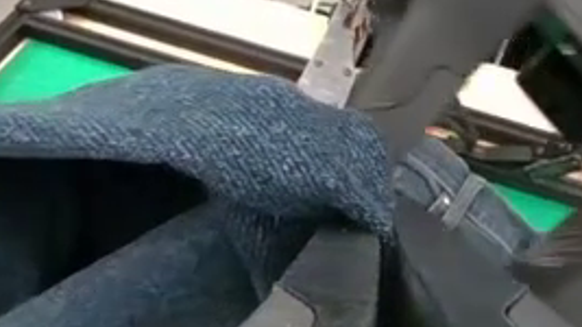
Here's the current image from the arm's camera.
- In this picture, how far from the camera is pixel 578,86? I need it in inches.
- 5.8 inches
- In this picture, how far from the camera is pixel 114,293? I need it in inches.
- 4.6 inches
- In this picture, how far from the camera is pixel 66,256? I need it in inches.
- 5.8 inches
